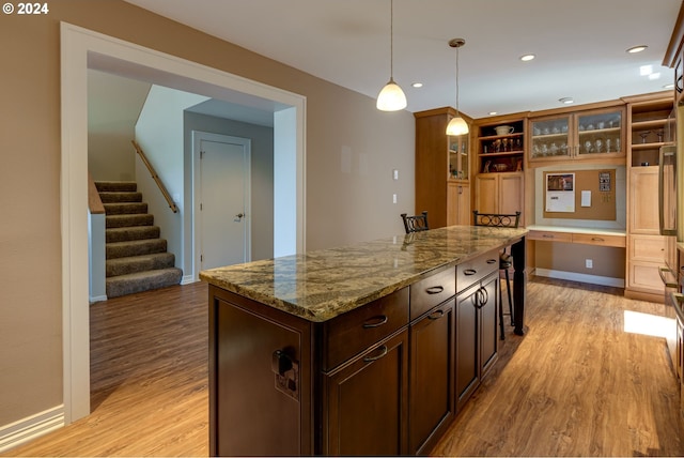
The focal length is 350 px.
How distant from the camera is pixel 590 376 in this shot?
2.48 m

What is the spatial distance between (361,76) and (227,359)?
305 cm

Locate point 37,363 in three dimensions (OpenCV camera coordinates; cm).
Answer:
(-160, 71, 185)

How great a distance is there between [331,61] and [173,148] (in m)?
3.13

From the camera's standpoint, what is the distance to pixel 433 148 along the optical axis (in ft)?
16.3

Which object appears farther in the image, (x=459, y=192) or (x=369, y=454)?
(x=459, y=192)

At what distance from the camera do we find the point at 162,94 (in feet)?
17.7

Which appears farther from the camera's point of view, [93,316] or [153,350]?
[93,316]

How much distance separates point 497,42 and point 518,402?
8.64 feet

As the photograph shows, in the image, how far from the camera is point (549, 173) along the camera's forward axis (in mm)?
5258

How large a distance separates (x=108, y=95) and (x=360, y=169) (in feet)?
16.6

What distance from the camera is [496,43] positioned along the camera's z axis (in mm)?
2820

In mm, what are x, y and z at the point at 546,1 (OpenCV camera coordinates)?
(1308, -1452, 2248)

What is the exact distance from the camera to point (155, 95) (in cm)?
557

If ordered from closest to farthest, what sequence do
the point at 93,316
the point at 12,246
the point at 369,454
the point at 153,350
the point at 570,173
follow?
the point at 369,454
the point at 12,246
the point at 153,350
the point at 93,316
the point at 570,173

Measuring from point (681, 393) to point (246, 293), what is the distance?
250 centimetres

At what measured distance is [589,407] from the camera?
2.11 metres

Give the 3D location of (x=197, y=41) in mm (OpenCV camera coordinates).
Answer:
(-1062, -1375, 2578)

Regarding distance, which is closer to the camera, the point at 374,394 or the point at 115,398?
the point at 374,394

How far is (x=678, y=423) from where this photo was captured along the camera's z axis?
196 cm

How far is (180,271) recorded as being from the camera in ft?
16.5

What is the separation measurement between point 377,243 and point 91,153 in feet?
20.5

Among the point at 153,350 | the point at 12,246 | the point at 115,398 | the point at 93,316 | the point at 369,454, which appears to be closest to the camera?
the point at 369,454
